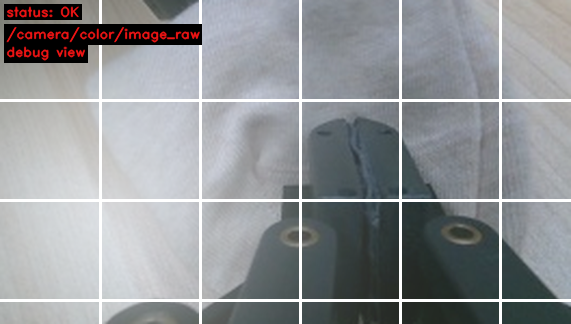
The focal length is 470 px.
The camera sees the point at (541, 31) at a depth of 5.1 inches.
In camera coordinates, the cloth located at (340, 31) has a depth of 3.4 inches.
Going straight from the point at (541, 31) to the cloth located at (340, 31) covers 3.1 inches.
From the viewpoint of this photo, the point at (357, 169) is 3.0 inches away.
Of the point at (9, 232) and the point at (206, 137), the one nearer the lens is the point at (206, 137).
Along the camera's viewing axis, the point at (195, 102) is 3.5 inches out.
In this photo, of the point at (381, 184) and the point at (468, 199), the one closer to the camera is the point at (381, 184).
